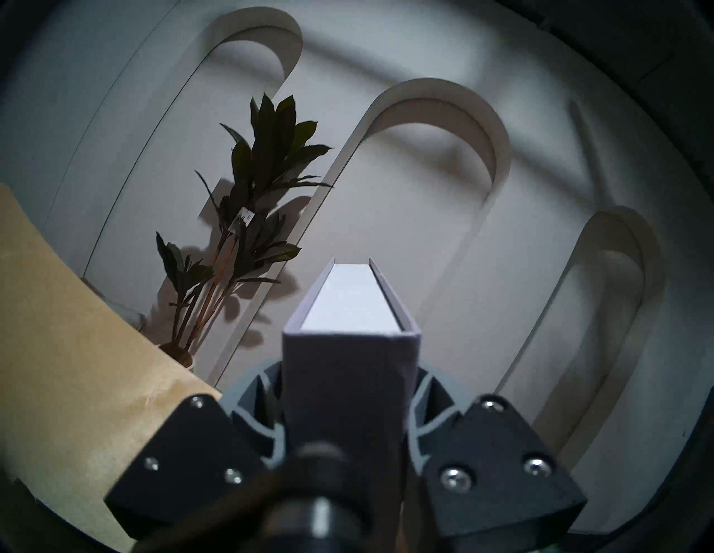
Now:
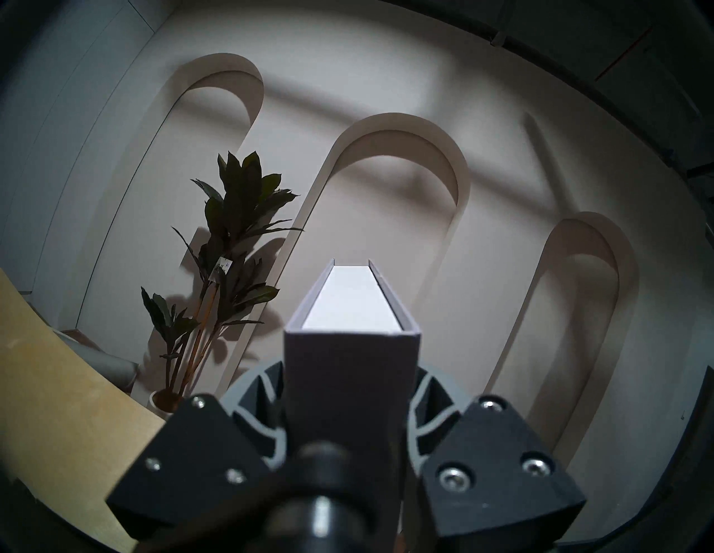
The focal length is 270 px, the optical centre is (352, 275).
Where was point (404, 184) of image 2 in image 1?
[440, 156]
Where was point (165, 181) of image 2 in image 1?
[190, 131]
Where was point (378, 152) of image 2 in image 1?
[416, 120]
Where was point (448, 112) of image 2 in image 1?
[493, 86]
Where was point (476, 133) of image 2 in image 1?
[521, 110]
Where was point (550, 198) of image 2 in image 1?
[590, 187]
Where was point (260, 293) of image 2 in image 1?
[280, 251]
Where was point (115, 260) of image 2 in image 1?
[131, 209]
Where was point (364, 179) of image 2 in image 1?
[398, 145]
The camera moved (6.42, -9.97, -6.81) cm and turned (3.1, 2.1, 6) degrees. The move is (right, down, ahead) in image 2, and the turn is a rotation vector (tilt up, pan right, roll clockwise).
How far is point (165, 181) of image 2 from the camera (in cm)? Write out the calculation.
Same point in image 1: (190, 131)
Lens distortion: too large to triangulate
Depth by eye ~ 166.3 cm
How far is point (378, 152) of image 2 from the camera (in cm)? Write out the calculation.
Same point in image 1: (416, 120)
Lens distortion: too large to triangulate
Depth by eye ~ 164.3 cm
